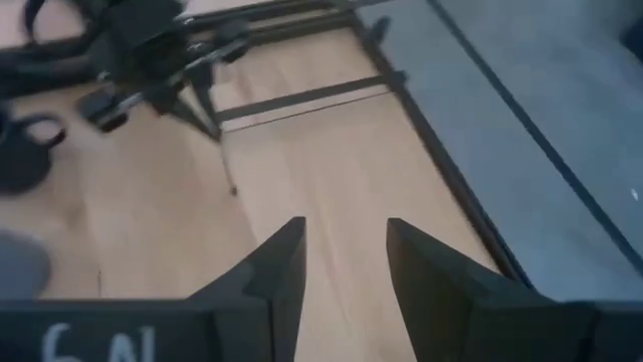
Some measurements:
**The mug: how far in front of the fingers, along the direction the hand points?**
27.0 cm

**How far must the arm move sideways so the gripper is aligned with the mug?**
left: 35.6 cm

